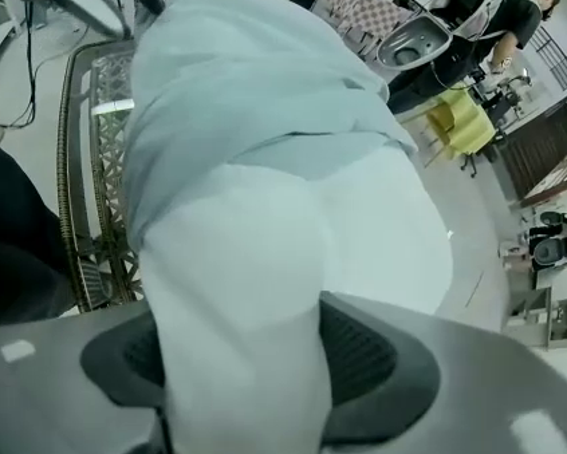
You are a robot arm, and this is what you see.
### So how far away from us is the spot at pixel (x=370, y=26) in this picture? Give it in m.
1.48 metres.

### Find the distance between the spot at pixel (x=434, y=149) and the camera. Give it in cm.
Around 198 centimetres.

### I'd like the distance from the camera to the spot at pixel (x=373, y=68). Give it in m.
The spot at pixel (x=373, y=68) sits about 1.99 metres away.

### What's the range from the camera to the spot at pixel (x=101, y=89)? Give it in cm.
Looks like 22 centimetres.

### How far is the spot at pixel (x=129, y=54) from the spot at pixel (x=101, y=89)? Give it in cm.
They're about 11 centimetres apart.

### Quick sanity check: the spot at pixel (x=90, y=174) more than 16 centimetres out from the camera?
yes

